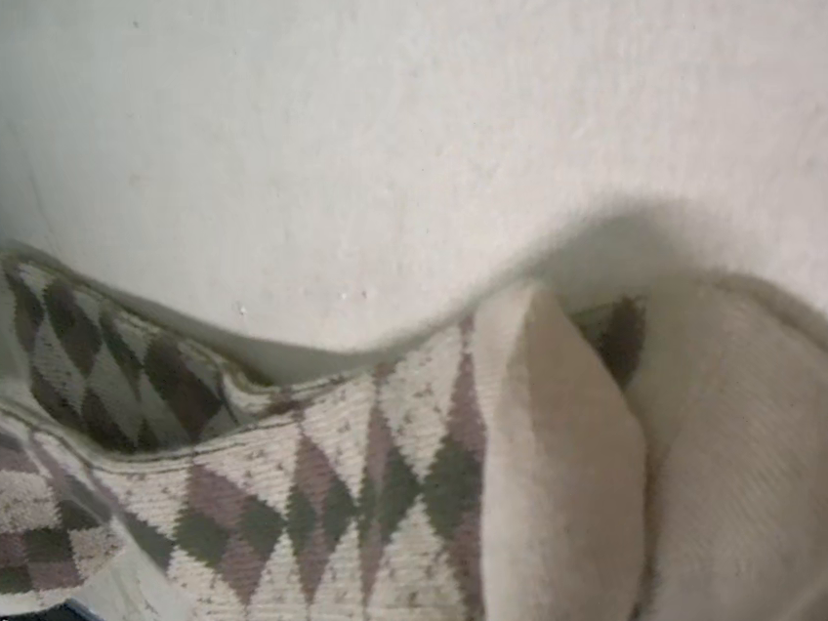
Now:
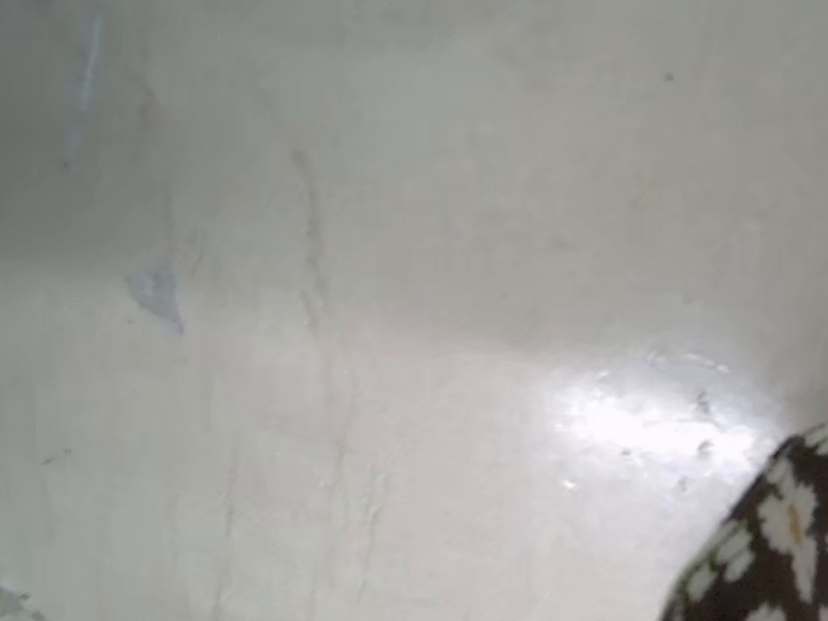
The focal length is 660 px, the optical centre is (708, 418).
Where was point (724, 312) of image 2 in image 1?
[227, 230]
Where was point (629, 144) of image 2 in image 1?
[137, 86]
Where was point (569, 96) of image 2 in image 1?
[98, 50]
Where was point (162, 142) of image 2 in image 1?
out of view
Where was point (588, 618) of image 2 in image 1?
hidden
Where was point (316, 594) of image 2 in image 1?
hidden
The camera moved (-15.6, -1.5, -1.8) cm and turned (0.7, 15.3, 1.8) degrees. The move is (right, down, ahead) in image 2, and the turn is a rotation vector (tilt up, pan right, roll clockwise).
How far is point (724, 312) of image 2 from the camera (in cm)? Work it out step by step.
Same point in image 1: (227, 230)
Lens distortion: small, but non-square pixels can throw off triangulation
Estimated depth ≈ 13.9 cm
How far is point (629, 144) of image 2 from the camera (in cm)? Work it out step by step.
Same point in image 1: (137, 86)
Lens distortion: small, but non-square pixels can throw off triangulation
Estimated depth ≈ 13.2 cm
